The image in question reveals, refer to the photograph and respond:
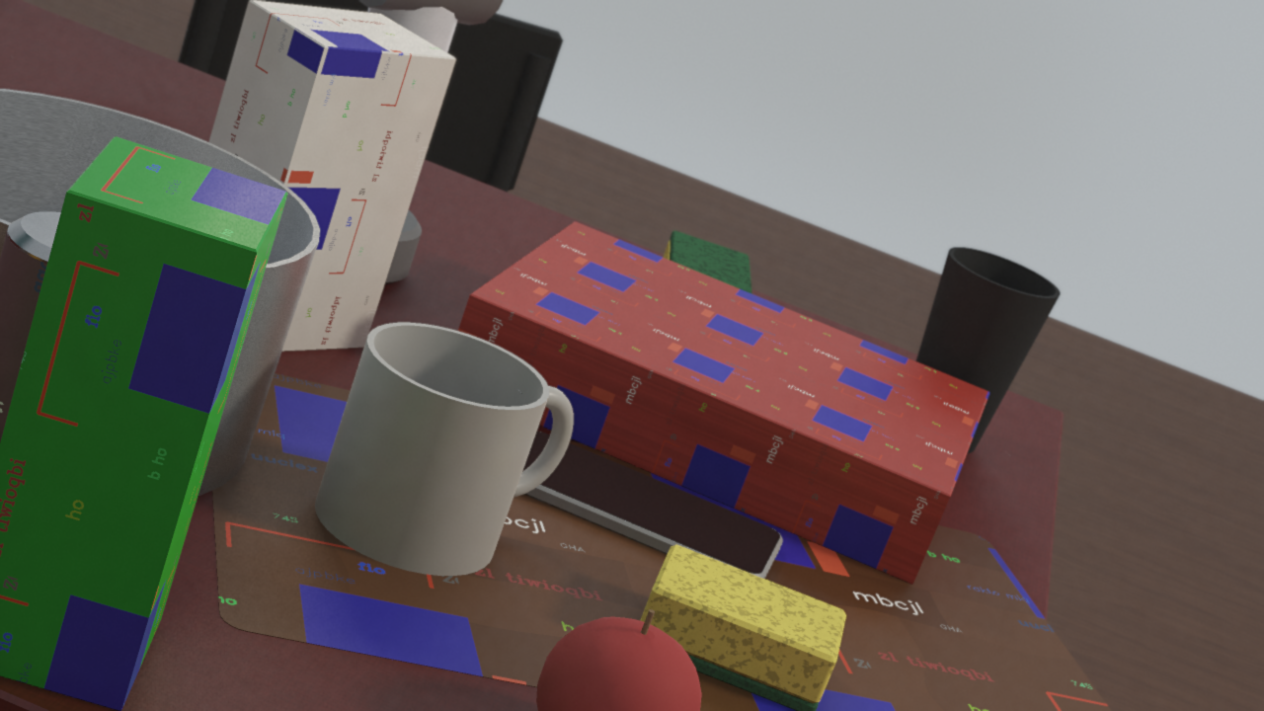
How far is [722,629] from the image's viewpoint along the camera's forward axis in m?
0.991

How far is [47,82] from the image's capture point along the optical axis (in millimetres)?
1476

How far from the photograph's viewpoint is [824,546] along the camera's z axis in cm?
118.3

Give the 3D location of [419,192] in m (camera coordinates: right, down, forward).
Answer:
(-0.146, -0.112, 1.527)

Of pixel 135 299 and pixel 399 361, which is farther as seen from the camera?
pixel 399 361

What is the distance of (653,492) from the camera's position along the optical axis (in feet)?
3.781

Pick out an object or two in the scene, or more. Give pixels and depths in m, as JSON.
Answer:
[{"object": "box", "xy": [335, 144], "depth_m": 1.139}, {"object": "cup", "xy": [985, 323], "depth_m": 1.359}]

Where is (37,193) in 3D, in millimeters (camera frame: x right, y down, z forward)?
(-291, -79, 1087)

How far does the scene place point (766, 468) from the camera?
1180 mm

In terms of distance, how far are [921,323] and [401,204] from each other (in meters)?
4.055

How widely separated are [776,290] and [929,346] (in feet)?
11.936

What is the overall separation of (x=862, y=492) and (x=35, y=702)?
0.501 metres

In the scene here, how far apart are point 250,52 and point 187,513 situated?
375 millimetres

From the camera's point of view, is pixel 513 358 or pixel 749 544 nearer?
pixel 513 358

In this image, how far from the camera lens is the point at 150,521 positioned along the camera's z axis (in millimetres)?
789

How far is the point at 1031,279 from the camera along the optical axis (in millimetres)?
1409

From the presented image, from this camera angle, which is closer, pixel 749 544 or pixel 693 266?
pixel 749 544

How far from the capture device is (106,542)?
2.597 feet
